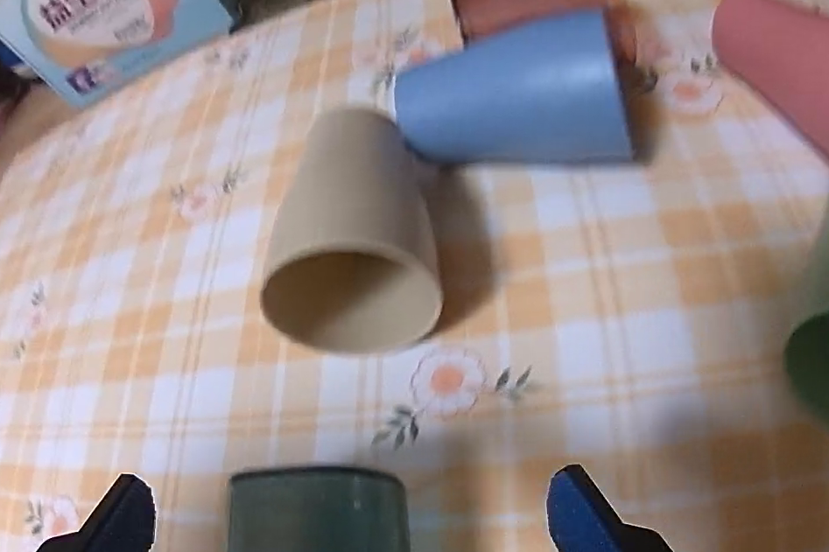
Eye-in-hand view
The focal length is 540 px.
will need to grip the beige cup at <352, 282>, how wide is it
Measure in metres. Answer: 0.062 metres
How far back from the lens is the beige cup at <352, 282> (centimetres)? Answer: 25.0 centimetres
